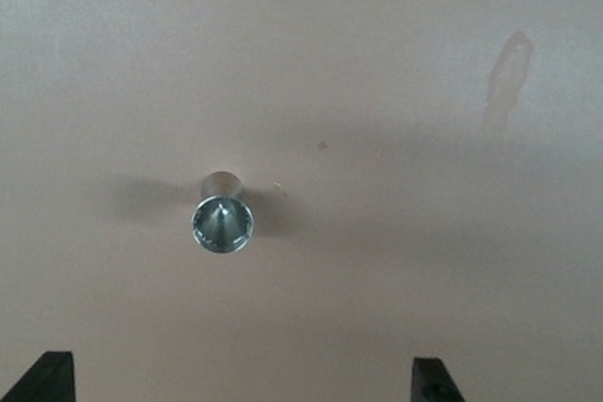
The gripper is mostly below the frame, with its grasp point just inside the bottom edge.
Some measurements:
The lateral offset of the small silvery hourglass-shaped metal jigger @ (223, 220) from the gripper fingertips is four centimetres to the left.
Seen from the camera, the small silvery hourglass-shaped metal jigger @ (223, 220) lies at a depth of forty-six centimetres.
